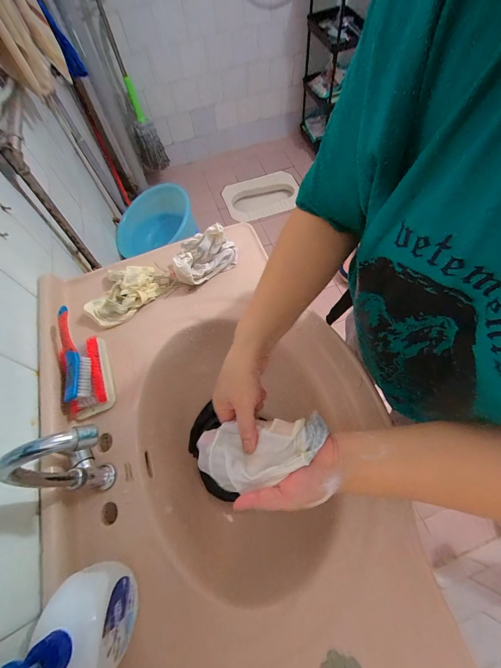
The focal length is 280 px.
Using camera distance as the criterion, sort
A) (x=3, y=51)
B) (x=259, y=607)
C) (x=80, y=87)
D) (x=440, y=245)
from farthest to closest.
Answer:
(x=80, y=87), (x=3, y=51), (x=259, y=607), (x=440, y=245)

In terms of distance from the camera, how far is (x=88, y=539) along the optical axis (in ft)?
1.232

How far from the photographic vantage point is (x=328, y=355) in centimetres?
46.5

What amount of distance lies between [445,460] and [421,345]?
4.30 inches

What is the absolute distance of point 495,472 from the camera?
0.798ft

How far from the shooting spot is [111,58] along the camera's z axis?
1074 millimetres

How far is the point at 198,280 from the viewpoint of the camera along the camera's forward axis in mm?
523

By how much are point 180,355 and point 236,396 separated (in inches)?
8.51

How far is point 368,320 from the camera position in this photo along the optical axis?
32.8 centimetres

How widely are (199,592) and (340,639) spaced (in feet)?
0.553

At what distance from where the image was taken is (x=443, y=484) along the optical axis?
0.861ft

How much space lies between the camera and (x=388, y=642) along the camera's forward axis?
12.29 inches

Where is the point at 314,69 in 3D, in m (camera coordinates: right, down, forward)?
(0.341, -1.409, 1.508)

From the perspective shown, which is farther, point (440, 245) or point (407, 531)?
point (407, 531)

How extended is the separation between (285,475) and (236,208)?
164.3cm

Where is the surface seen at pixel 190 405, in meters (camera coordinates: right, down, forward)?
(-0.114, 0.136, 0.538)

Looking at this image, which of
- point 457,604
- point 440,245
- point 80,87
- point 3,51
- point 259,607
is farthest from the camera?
point 80,87

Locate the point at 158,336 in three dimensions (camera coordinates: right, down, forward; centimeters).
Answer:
(-16.4, 0.4, 50.8)

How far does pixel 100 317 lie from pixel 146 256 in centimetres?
15.7

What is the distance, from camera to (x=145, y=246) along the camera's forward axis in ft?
3.992

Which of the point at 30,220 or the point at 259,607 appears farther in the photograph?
the point at 30,220

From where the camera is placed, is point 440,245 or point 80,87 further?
point 80,87

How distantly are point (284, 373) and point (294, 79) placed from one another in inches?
78.78
